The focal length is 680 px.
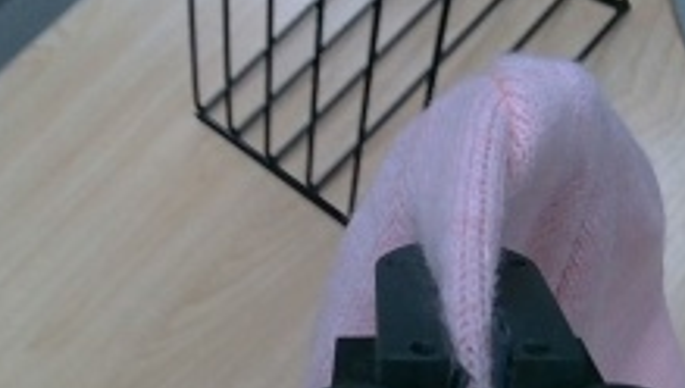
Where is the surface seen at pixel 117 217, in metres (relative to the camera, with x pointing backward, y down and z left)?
(-0.380, 0.014, 0.123)

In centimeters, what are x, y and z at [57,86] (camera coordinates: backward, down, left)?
(-44.7, -6.7, 17.9)

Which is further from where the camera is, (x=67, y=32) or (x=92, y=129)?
(x=67, y=32)

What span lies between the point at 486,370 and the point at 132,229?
12.48 inches

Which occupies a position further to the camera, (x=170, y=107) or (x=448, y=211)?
(x=170, y=107)

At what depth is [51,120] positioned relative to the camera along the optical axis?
0.43 metres

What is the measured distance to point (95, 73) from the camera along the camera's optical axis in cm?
44.5

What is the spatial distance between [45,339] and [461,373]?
0.32 metres

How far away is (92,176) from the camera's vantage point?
400mm

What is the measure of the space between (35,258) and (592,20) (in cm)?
33.0

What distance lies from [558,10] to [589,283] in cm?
27.4

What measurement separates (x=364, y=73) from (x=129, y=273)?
0.17 meters

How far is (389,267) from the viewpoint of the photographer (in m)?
0.10

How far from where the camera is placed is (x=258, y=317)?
12.84 inches

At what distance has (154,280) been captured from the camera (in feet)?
1.15

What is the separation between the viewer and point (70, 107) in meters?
0.43

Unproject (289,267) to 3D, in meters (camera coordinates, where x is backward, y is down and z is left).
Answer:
(-0.336, 0.037, 0.026)

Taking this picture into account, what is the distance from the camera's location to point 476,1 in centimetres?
39.8

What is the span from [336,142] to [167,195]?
0.319 feet

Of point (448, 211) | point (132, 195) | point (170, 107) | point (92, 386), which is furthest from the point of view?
point (170, 107)

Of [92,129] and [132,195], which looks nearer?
[132,195]

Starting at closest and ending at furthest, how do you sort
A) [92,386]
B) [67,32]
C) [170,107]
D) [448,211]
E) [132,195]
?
1. [448,211]
2. [92,386]
3. [132,195]
4. [170,107]
5. [67,32]

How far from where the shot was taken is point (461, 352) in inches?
3.34
